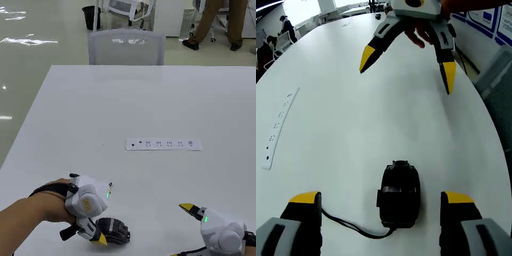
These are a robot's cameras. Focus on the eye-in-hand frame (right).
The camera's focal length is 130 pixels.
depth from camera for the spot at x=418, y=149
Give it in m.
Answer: 0.227 m.
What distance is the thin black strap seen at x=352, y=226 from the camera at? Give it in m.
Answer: 0.162 m.
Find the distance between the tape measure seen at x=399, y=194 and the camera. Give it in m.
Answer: 0.117 m.
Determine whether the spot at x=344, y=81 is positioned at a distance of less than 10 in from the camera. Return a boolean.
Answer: False
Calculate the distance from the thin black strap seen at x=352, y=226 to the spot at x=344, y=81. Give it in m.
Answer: 0.355 m.
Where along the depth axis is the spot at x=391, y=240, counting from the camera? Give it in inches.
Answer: 5.8 in.
